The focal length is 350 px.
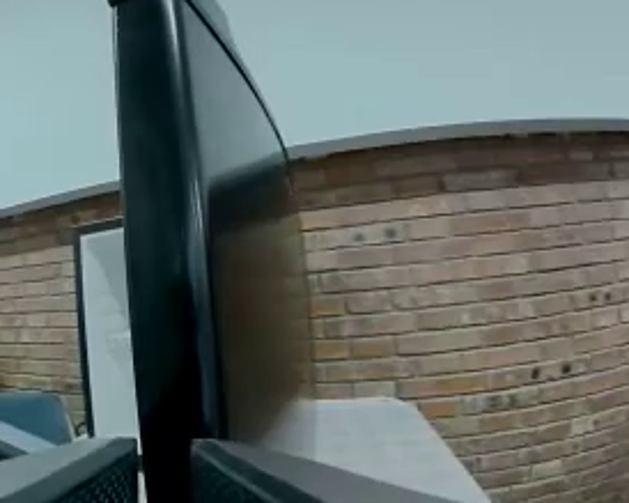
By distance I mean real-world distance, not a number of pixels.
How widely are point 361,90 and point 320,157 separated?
8.29 inches

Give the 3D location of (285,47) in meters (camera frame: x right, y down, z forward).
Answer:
(-0.044, -0.560, 0.918)

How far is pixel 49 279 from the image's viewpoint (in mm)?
957

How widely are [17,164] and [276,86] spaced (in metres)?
0.894

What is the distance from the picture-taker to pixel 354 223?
1.001 m

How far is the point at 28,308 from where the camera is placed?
944 mm

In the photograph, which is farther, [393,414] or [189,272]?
[393,414]

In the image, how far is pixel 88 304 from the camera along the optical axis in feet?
1.804

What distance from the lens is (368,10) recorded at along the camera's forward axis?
93.5 cm

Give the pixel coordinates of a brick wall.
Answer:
[506, 295]

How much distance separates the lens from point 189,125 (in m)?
0.114

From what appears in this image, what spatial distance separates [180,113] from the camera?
0.368 feet

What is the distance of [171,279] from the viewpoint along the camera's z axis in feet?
0.345

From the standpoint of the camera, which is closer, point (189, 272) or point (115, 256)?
point (189, 272)

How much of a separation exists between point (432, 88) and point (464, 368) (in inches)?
28.46

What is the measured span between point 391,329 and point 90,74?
3.912ft

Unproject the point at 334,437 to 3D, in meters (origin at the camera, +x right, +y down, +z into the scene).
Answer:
(0.064, 0.398, 0.737)

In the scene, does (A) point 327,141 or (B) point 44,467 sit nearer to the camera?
(B) point 44,467
